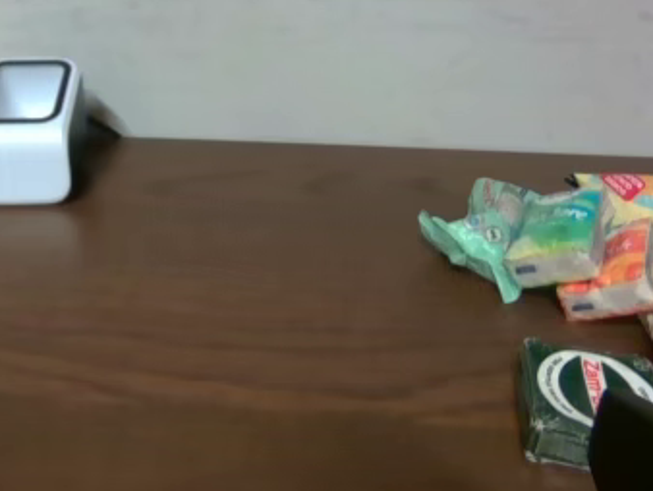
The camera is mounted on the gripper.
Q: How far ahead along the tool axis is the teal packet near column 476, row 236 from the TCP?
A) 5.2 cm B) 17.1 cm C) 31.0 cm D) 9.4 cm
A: C
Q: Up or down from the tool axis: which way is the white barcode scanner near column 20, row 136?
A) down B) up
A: A
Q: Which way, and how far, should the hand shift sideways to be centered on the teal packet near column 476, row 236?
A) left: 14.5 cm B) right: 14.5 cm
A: B
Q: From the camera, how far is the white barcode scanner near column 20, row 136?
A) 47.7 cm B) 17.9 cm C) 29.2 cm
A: A
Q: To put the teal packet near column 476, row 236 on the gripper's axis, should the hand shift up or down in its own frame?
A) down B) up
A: A
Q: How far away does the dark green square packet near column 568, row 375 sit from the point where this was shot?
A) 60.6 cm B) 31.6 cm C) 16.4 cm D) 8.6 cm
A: B
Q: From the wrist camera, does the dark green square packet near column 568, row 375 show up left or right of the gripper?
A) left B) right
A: B
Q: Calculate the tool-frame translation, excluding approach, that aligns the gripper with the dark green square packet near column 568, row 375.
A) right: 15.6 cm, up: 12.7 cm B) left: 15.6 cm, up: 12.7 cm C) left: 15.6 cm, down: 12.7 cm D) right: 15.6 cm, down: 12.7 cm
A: D
